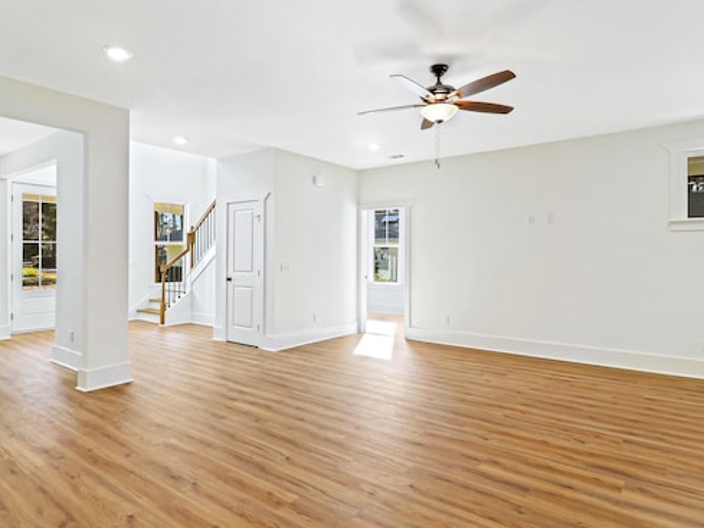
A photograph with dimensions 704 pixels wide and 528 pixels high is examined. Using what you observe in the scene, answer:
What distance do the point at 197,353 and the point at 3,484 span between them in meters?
3.37

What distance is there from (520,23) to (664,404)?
348 centimetres

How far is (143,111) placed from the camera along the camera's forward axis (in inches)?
174

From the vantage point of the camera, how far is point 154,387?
4.21 m

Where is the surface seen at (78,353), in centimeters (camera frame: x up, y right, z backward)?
(-100, -306, -471)

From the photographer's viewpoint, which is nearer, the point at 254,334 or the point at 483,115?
the point at 483,115

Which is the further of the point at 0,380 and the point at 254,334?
the point at 254,334

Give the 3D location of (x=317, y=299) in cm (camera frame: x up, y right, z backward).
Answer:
(-57, -55, -674)

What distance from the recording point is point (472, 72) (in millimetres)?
3640

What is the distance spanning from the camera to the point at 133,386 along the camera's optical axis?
13.9 ft

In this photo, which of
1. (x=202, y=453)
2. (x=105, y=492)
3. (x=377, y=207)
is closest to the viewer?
(x=105, y=492)

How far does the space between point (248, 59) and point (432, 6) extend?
56.7 inches

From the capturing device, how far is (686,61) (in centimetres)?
346

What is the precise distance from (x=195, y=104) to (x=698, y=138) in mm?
5426

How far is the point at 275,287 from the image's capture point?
6.00 meters

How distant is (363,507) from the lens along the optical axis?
2.25 metres

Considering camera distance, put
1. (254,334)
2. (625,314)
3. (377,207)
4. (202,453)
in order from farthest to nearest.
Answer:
1. (377,207)
2. (254,334)
3. (625,314)
4. (202,453)

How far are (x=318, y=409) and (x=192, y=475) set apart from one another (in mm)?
1344

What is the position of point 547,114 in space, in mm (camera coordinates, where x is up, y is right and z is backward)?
(1593, 2077, -4668)

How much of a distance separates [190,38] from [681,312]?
563 centimetres

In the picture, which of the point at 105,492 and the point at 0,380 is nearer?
the point at 105,492

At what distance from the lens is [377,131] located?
5.21m

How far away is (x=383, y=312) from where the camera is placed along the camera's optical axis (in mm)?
9873
